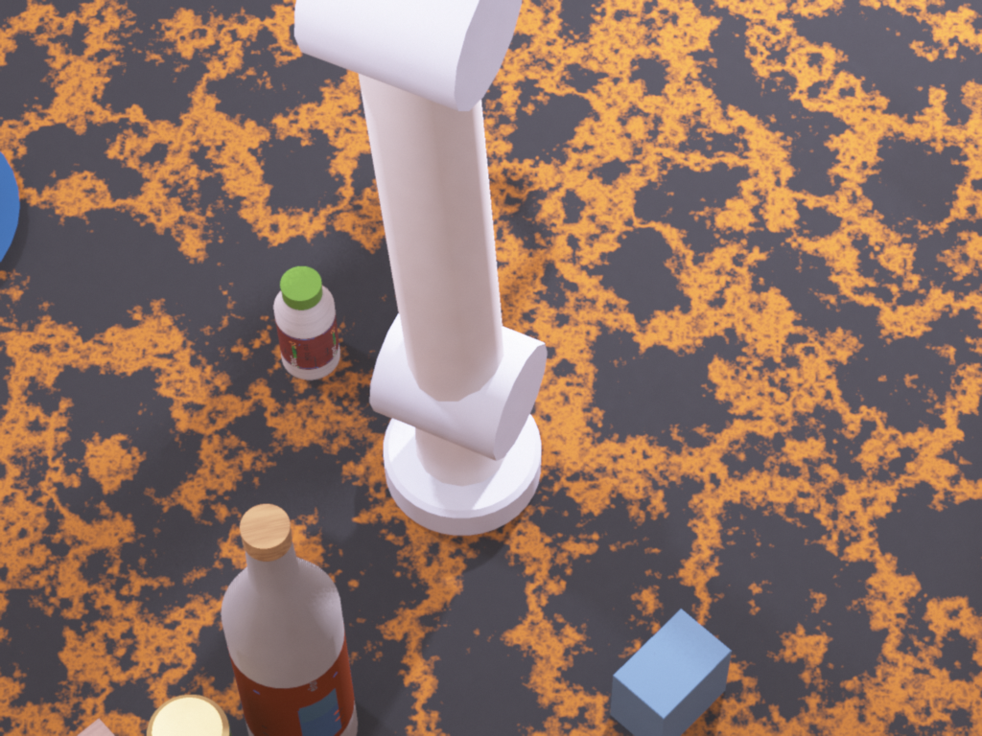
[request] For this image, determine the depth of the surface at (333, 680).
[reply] around 5.4 ft
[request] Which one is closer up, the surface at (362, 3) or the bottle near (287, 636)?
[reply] the surface at (362, 3)
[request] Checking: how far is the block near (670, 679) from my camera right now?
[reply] around 5.6 ft
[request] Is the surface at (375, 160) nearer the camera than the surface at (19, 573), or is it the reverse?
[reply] the surface at (375, 160)
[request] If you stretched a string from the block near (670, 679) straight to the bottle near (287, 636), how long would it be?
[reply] around 0.9 ft
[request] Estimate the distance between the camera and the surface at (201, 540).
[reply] around 6.1 ft
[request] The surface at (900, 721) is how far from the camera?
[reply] around 5.8 ft
